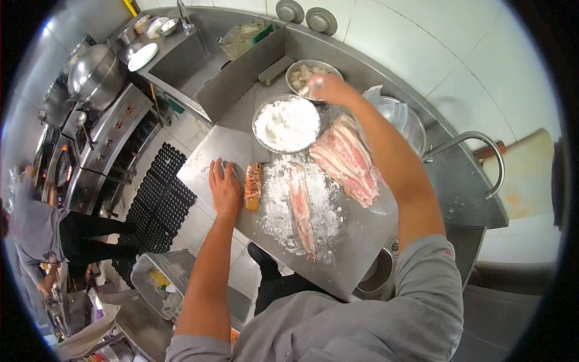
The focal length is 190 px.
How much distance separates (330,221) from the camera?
1.550ft

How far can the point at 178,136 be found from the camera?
1.433 metres

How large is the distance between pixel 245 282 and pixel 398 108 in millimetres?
1341

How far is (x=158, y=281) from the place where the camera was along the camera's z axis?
2.863 ft

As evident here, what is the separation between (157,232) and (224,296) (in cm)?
139.2

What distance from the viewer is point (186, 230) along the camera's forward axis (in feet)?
4.163

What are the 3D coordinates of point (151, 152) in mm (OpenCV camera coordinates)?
(-1234, -294, 1397)

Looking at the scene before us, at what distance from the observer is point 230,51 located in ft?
1.615

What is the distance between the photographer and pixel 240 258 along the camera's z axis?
124.5 cm

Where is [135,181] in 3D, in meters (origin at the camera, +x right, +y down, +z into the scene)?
(-1.384, -0.021, 1.335)

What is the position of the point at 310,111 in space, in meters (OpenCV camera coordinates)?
(0.071, -0.188, 0.454)

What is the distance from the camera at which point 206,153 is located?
0.505 meters

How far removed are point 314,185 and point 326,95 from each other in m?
0.234

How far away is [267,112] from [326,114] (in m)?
0.188

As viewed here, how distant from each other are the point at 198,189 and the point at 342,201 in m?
0.402

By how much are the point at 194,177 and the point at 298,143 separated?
30.8cm

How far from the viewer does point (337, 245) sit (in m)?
0.461

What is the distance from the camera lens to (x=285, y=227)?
0.469 meters

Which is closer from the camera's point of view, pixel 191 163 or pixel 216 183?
pixel 216 183
